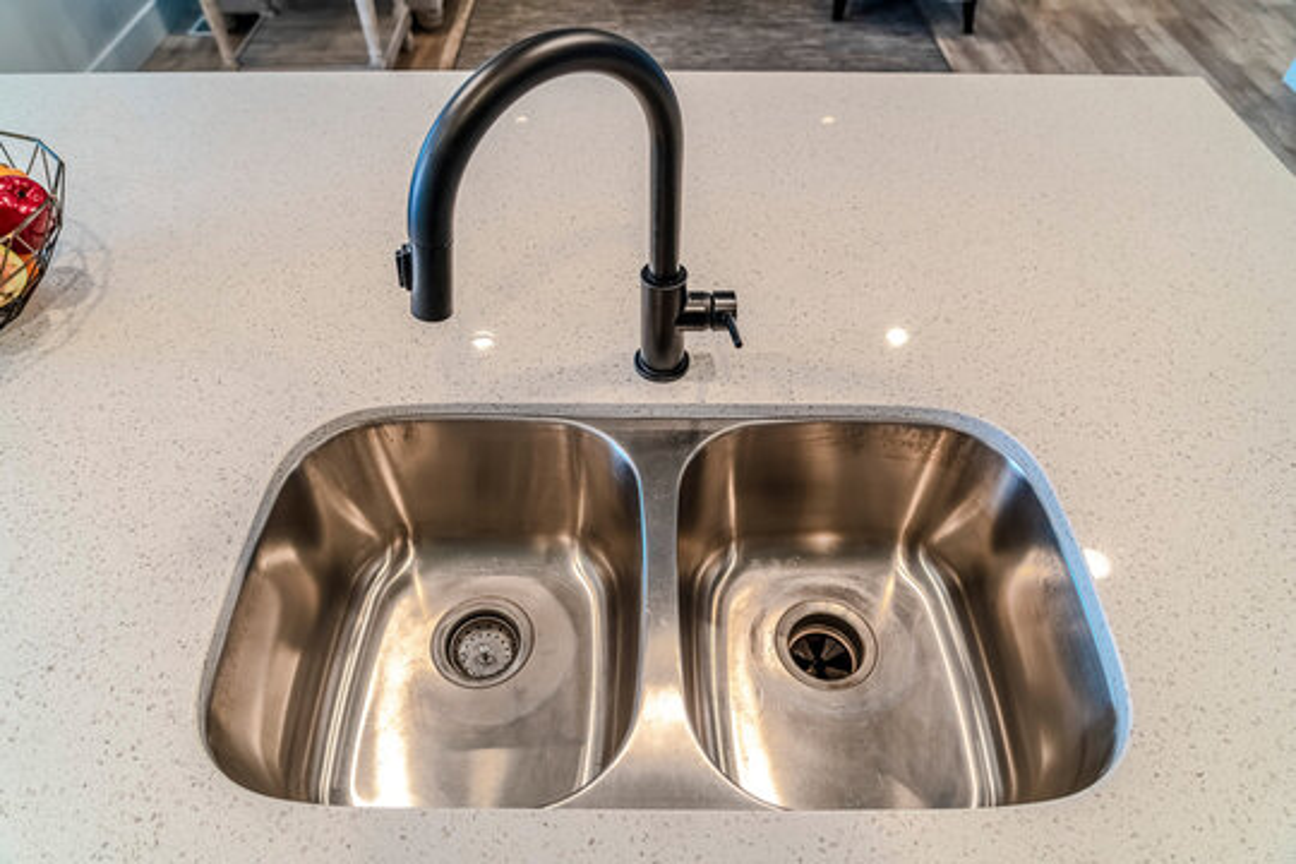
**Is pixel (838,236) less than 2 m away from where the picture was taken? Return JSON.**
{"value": true}

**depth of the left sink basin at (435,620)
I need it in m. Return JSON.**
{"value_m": 1.104}

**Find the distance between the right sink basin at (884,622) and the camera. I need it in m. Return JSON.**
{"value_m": 1.102}

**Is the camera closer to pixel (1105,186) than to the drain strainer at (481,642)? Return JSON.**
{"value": false}

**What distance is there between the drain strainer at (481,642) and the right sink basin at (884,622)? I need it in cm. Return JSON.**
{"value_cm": 40.0}

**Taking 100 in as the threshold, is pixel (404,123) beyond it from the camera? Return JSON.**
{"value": false}

